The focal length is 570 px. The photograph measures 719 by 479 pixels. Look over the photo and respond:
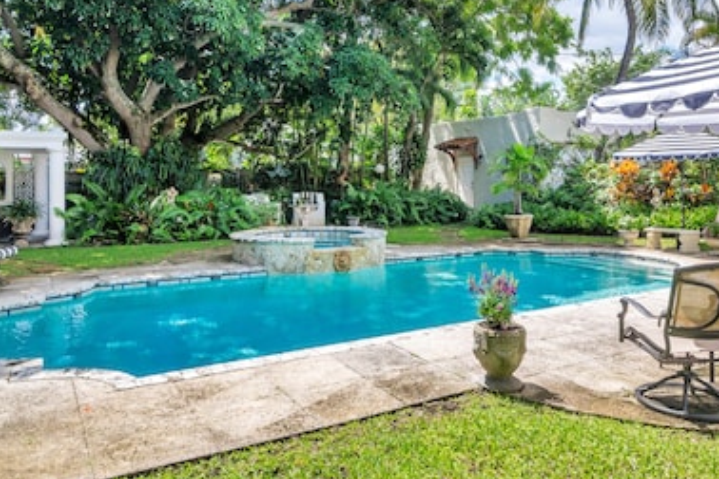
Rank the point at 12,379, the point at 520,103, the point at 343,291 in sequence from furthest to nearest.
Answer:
the point at 520,103
the point at 343,291
the point at 12,379

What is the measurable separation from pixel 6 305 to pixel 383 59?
11632mm

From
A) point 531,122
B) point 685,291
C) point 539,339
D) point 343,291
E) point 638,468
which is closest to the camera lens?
point 638,468

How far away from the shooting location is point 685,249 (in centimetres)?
1254

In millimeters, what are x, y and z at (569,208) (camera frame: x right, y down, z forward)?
(6295, -978, 16829)

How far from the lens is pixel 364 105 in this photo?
61.7 feet

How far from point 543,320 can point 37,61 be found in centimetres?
1488

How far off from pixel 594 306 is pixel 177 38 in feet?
39.8

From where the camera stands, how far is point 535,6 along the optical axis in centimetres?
1598

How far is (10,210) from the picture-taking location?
14.5 meters

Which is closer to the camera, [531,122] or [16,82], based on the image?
[16,82]

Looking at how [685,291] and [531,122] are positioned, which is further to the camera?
[531,122]

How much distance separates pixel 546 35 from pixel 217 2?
13.9 m

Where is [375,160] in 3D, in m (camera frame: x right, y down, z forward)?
(0.66, -3.13, 22.03)

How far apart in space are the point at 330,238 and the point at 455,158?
9.21m

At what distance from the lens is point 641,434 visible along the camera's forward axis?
3.85 metres

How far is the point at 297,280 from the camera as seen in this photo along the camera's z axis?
1127cm

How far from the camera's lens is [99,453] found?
12.4 feet

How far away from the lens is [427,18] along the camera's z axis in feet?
60.9

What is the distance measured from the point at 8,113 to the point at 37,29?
8924 millimetres

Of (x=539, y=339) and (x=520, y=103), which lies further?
(x=520, y=103)

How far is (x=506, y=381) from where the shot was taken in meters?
4.73

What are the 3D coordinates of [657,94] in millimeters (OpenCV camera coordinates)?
(2151, -1054, 3956)
